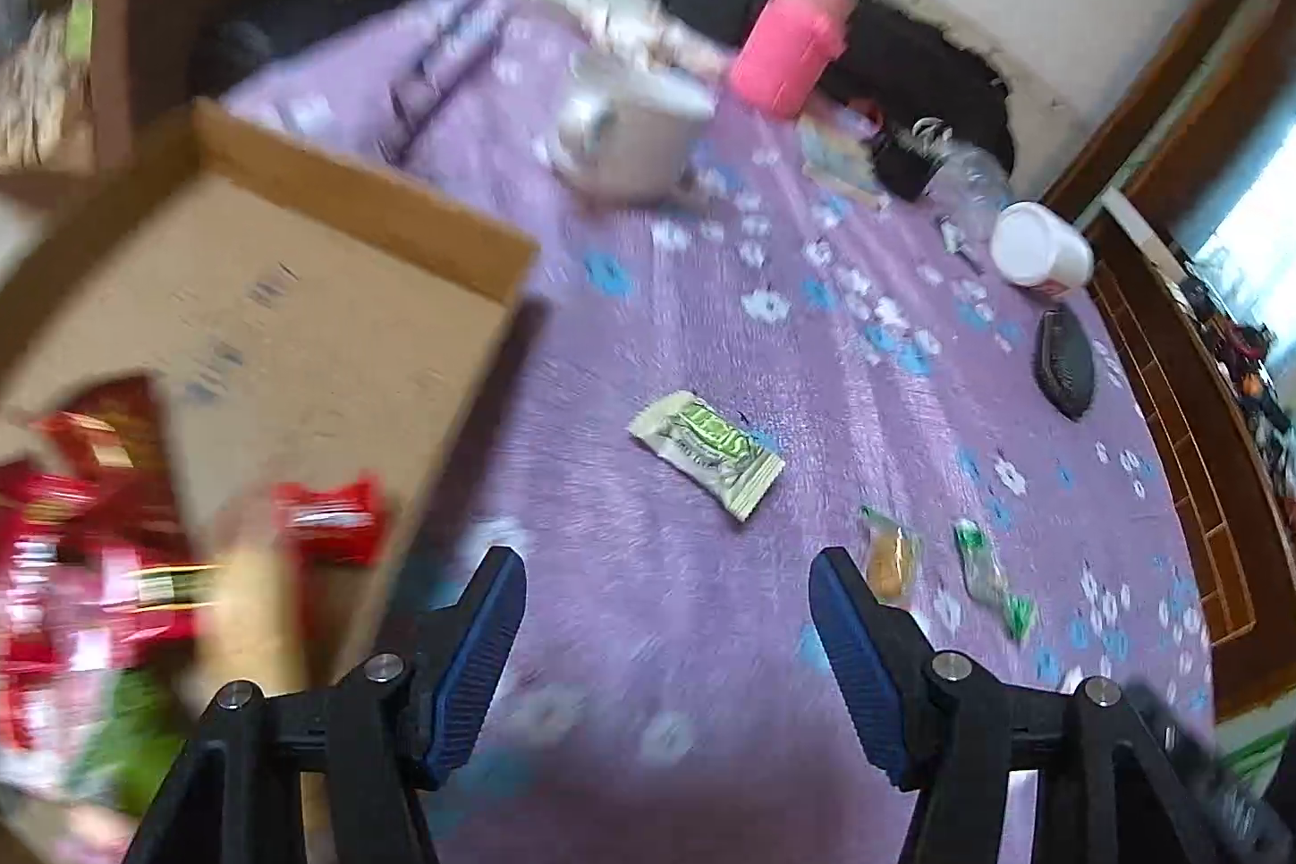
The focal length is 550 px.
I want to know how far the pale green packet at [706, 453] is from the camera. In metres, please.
0.204 metres.

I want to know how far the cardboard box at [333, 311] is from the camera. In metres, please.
0.187 metres.

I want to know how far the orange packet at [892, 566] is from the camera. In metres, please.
0.211 metres.

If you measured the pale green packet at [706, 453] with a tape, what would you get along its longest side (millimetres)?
57 millimetres.

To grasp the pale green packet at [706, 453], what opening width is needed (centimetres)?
2.6 centimetres.

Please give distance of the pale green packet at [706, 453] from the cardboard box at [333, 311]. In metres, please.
0.158 metres.

